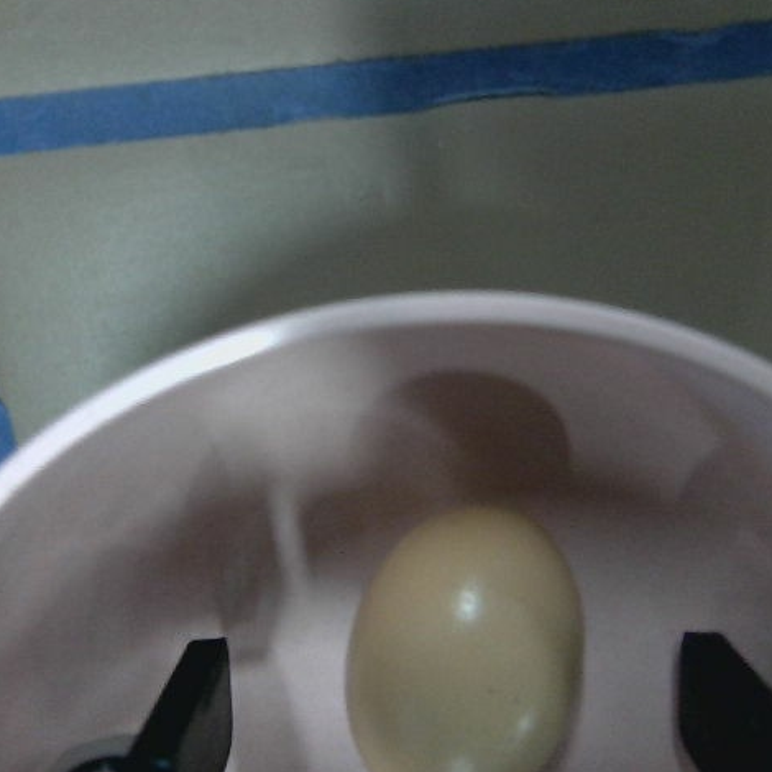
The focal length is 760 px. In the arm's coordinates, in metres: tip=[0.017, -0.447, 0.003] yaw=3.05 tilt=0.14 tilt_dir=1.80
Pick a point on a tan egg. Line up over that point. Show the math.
Tan egg: pixel (464, 662)
Spot straight below the gripper: (449, 657)
Offset right in the image ≈ -0.002 m
Offset up in the image ≈ 0.023 m
Image right, in the arm's axes = (cos(yaw), sin(yaw)) = (cos(3.05), sin(3.05)) = (-0.996, 0.091)
Image up, in the arm's axes = (-sin(yaw), cos(yaw)) = (-0.091, -0.996)
Move = offset right · image right + offset up · image up = -0.002 · (-0.996, 0.091) + 0.023 · (-0.091, -0.996) = (0.000, -0.023) m
Target = tip + move = (0.017, -0.447) + (0.000, -0.023) = (0.017, -0.470) m
Distance to move = √(0.000² + (-0.023)²) = 0.023 m
Lined up before moving (within 0.02 m)? 0.023 ≥ 0.02, so no
